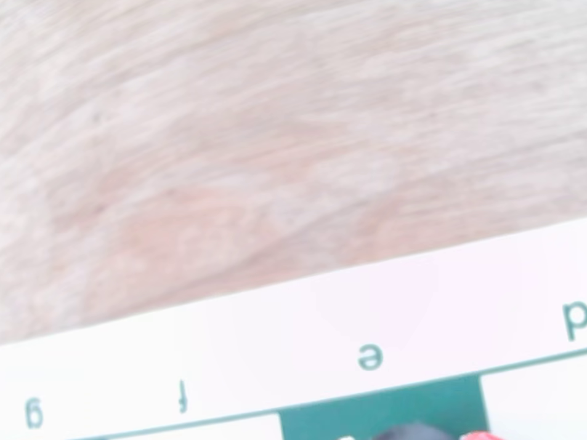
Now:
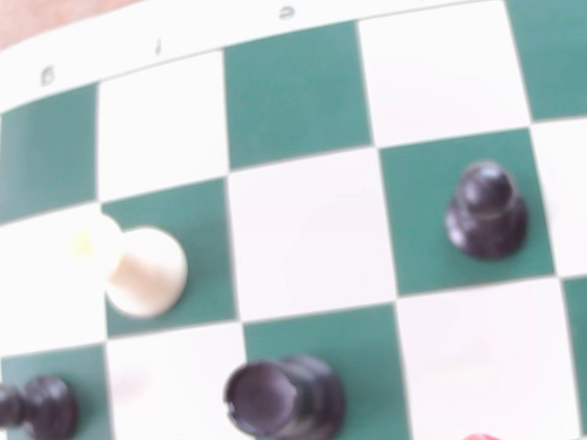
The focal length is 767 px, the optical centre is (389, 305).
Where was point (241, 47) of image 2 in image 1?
[305, 410]
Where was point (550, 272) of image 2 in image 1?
out of view
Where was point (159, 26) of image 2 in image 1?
[178, 362]
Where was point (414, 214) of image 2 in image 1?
out of view
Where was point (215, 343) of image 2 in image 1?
out of view
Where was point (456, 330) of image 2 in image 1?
out of view
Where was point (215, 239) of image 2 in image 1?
out of view
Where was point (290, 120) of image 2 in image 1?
out of view
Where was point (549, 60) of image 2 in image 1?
out of view
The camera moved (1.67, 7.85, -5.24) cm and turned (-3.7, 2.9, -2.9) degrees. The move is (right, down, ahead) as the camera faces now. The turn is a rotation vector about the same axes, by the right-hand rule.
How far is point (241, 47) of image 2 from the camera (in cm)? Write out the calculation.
In image 1: (305, 410)
Lens distortion: too large to triangulate
Depth by eye ≈ 18.8 cm
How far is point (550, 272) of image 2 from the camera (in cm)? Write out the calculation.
In image 1: out of view, so can't triangulate
Depth by eye ≈ 17.1 cm
